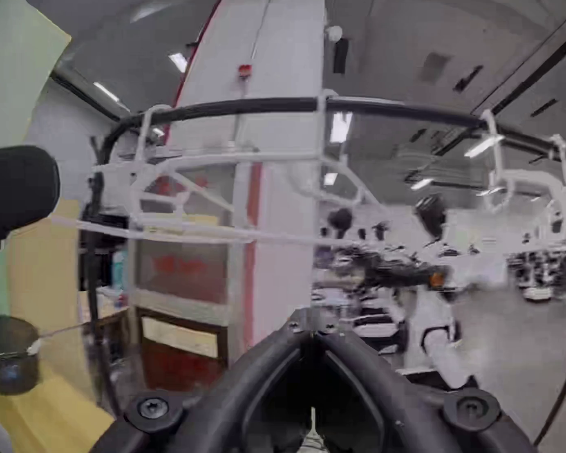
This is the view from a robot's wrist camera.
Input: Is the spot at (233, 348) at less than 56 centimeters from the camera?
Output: No
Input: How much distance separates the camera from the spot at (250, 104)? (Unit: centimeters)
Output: It's 28.5 centimeters away.
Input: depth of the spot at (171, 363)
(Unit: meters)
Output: Roughly 1.047 meters from the viewpoint.
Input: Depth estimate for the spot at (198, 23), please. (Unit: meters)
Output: It's 2.707 meters away.
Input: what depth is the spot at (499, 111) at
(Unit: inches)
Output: That's 101.7 inches.
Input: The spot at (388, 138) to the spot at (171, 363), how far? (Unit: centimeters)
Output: Close to 603.2 centimeters.
